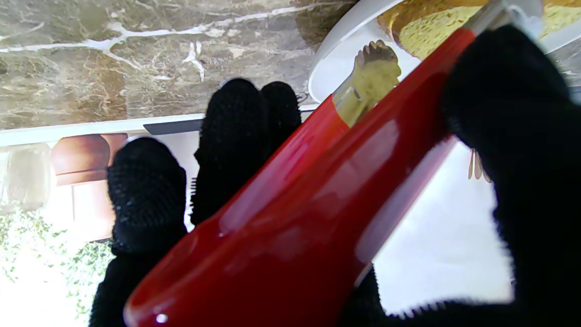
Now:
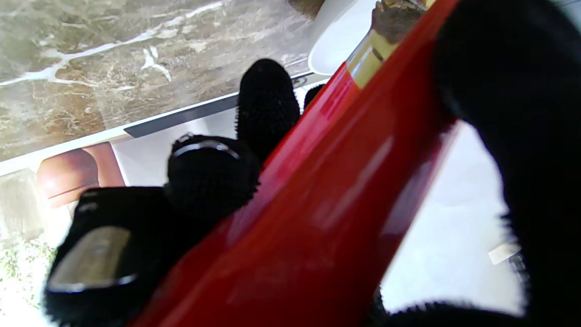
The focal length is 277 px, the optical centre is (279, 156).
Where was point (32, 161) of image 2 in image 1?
[52, 136]
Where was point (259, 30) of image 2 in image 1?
[291, 49]
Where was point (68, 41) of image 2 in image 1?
[133, 18]
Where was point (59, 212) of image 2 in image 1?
[61, 191]
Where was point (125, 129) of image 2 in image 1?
[144, 125]
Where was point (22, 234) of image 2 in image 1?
[21, 204]
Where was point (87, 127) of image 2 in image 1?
[114, 111]
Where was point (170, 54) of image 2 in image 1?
[211, 53]
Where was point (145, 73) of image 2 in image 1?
[184, 67]
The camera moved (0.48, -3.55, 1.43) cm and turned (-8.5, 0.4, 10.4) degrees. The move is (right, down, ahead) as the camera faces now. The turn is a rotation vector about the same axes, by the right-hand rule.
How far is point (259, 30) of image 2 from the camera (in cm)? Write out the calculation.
Same point in image 1: (291, 49)
Lens distortion: small
With the camera's turn undone = (291, 49) rotated by (8.5, -0.4, -10.4) degrees = (265, -2)
Disparity in y = -2 - 30 = -32 px
Pixels from centre = -2 - 156 = -158 px
Depth = (focal length * move down - pixels from centre * move ahead) / disparity = (277 * (-3.55) - (-158) * 1.43) / (-32) = (-983.35 - (-225.94)) / (-32) = -757.41 / (-32) = 23.7 cm
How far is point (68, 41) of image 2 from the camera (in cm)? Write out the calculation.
Same point in image 1: (133, 18)
Lens distortion: small
With the camera's turn undone = (133, 18) rotated by (8.5, -0.4, -10.4) degrees = (90, -6)
Disparity in y = -6 - 41 = -47 px
Pixels from centre = -6 - 156 = -162 px
Depth = (focal length * move down - pixels from centre * move ahead) / disparity = (277 * (-3.55) - (-162) * 1.43) / (-47) = (-983.35 - (-231.66)) / (-47) = -751.69 / (-47) = 16.0 cm
